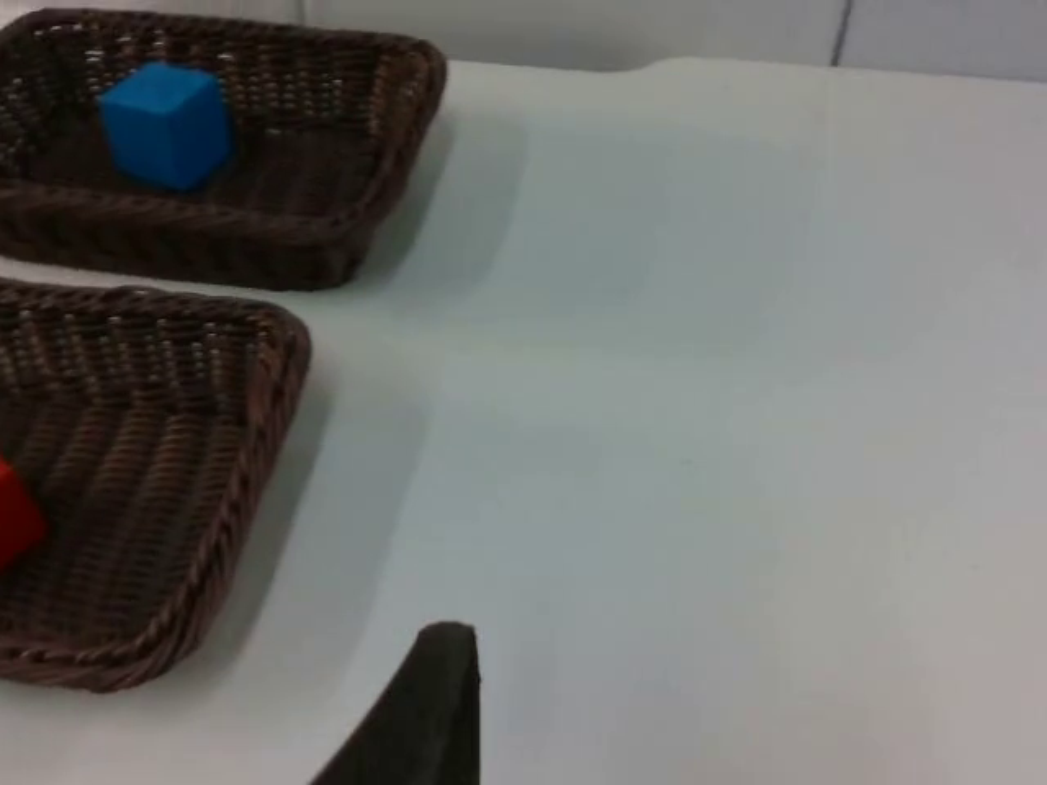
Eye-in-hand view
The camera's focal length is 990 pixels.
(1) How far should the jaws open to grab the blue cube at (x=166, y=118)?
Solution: Roughly 7.2cm
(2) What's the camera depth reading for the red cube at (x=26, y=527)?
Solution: Roughly 43.8cm
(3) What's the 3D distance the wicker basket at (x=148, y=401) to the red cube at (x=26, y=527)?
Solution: Roughly 9.1cm
